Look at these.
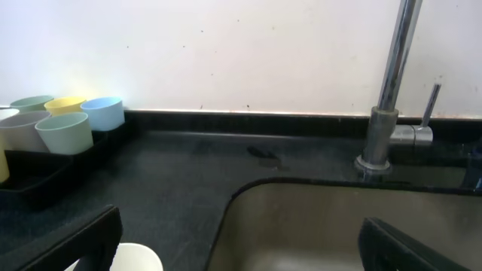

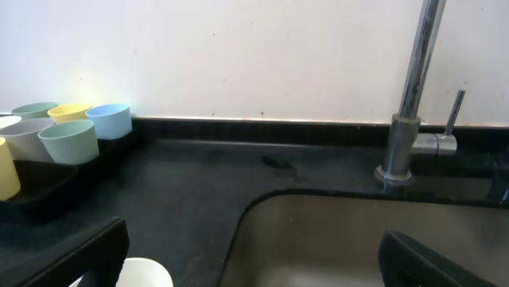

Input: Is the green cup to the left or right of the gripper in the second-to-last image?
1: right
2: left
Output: 2
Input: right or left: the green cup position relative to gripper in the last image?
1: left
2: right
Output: 1
